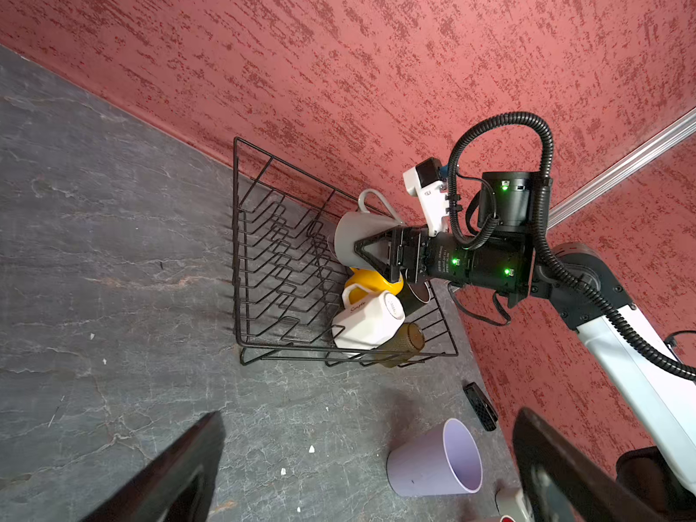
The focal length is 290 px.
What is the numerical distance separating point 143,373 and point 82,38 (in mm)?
481

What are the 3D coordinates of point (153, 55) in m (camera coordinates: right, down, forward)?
(-0.308, -0.308, 0.491)

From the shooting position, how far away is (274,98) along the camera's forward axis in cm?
55.0

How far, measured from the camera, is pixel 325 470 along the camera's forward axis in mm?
410

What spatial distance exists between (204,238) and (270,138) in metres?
0.243

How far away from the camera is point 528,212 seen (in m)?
0.289

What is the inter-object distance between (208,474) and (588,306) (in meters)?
0.316

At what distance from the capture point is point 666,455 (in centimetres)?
25.2

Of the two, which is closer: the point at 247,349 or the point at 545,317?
the point at 247,349

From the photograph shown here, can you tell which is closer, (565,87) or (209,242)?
(209,242)

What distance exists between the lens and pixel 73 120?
45.2 centimetres

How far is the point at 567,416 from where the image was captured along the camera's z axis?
70.2 cm

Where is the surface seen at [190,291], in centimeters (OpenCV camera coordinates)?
(-21.7, 4.0, 42.6)

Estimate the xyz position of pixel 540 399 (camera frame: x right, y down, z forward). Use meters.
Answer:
(0.522, 0.350, 0.757)

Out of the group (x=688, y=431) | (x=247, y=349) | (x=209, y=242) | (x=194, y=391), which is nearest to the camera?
(x=688, y=431)

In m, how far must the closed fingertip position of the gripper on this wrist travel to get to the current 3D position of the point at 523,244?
0.281

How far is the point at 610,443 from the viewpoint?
0.628m

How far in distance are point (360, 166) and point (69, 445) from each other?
23.50 inches

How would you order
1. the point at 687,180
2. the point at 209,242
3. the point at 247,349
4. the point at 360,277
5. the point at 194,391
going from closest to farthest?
the point at 194,391, the point at 247,349, the point at 209,242, the point at 360,277, the point at 687,180

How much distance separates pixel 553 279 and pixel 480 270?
0.071 m

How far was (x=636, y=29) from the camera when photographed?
1.674 ft

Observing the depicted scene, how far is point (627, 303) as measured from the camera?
0.252 m

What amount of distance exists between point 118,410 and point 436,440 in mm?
383

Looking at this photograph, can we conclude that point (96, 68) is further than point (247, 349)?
Yes

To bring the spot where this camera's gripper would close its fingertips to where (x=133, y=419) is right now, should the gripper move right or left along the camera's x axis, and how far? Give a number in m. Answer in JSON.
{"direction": "left", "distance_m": 0.223}

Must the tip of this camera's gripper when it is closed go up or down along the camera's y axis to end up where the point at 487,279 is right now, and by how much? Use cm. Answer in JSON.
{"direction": "up", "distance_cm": 3.1}

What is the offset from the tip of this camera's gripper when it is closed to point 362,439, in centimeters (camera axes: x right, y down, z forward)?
(1.9, 21.8, 38.1)
